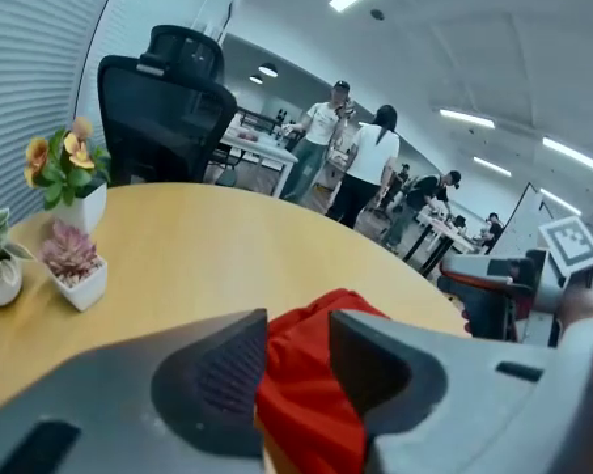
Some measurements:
is there a black office chair here
Answer yes or no.
=> Yes.
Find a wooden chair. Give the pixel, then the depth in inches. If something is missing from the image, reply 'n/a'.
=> n/a
